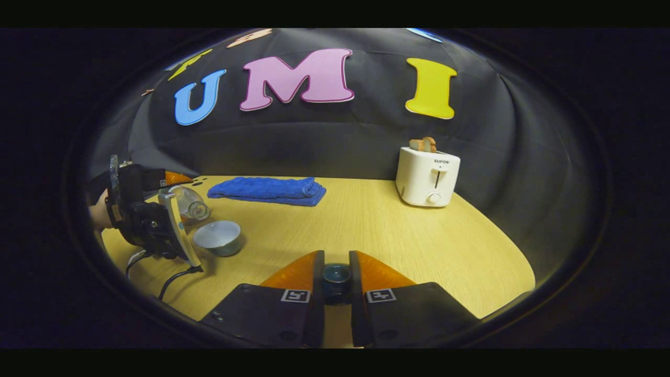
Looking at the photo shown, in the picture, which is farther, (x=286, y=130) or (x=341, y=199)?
(x=286, y=130)

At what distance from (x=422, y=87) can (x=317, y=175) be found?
49.3 centimetres

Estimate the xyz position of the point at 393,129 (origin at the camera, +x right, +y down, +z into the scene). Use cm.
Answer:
(17.8, -22.2, 46.1)

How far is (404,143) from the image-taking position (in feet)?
1.586

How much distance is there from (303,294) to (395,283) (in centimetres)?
5.5

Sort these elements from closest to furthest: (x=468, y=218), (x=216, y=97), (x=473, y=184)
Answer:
(x=468, y=218)
(x=216, y=97)
(x=473, y=184)

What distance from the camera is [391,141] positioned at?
0.487m

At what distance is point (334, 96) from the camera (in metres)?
0.416

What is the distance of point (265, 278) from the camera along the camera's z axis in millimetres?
183

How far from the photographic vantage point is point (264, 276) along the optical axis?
186mm

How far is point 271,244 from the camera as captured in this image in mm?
256

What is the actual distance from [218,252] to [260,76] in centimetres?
56.4

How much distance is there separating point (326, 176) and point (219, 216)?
1.253 feet

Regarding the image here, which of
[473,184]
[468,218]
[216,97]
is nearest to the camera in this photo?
[468,218]

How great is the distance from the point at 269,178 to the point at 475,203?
2.712 feet

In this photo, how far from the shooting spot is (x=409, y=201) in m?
0.391

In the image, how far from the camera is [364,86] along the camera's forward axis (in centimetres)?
39.1

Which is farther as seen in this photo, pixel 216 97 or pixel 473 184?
pixel 473 184

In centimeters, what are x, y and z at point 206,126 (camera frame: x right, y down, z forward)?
(-51.3, -29.5, 46.4)

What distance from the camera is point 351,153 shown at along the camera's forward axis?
1.737 ft

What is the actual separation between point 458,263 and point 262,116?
656mm

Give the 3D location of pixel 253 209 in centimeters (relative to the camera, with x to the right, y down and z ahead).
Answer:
(-20.5, 4.6, 37.6)

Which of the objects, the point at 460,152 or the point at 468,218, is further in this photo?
the point at 460,152
